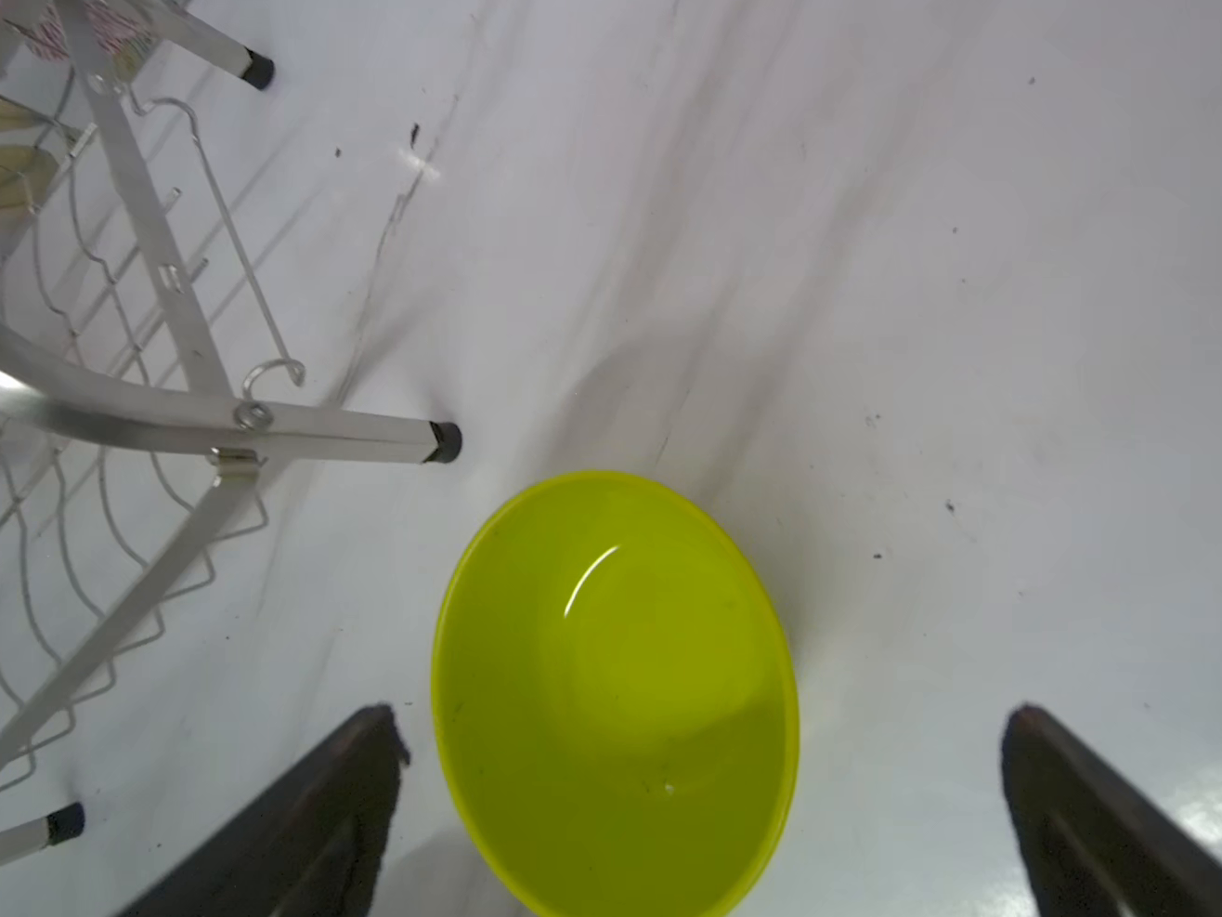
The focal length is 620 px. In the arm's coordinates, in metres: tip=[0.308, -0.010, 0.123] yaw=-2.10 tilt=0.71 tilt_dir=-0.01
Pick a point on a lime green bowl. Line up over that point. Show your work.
Lime green bowl: pixel (613, 678)
Spot straight below the gripper: (824, 605)
Error right in the picture ≈ -0.073 m
Error up in the picture ≈ -0.026 m
Picture right, in the arm's axes = (cos(yaw), sin(yaw)) = (cos(-2.10), sin(-2.10)) = (-0.505, -0.863)
Picture up, in the arm's axes = (-sin(yaw), cos(yaw)) = (0.863, -0.505)
Move = error right × picture right + error up × picture up = -0.073 × (-0.505, -0.863) + (-0.026) × (0.863, -0.505) = (0.014, 0.076) m
Target = tip + move = (0.308, -0.010) + (0.014, 0.076) = (0.322, 0.066) m
Length of the move = √(0.014² + 0.076²) = 0.077 m
Lined up to begin with (within 0.02 m)? 0.077 ≥ 0.02, so no
